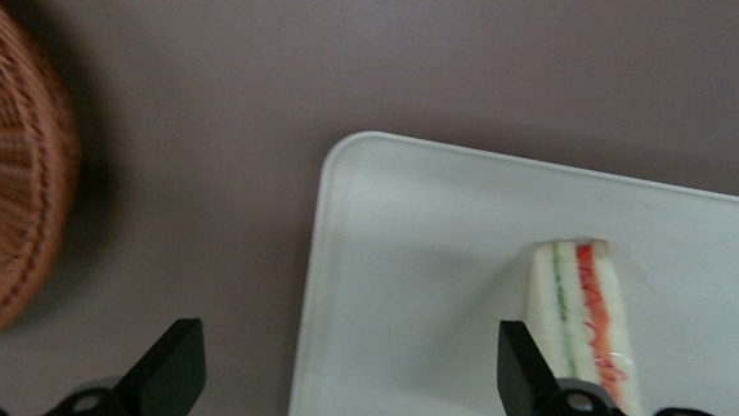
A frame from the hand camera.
Determine how far the end effector tips are from the tray at (415,276). Roughly is fine.
193 millimetres

